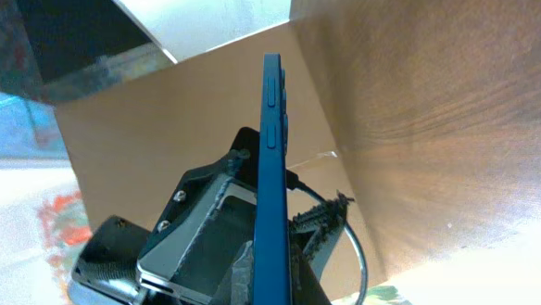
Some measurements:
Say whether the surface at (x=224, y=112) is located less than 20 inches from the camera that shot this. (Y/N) N
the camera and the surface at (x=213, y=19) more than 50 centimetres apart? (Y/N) Y
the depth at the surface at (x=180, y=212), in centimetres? approximately 19 centimetres
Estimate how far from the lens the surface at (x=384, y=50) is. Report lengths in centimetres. approximately 40 centimetres
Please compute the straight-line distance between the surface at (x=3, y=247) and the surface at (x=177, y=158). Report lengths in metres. approximately 0.99 metres
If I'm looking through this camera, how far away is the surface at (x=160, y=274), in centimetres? approximately 17 centimetres
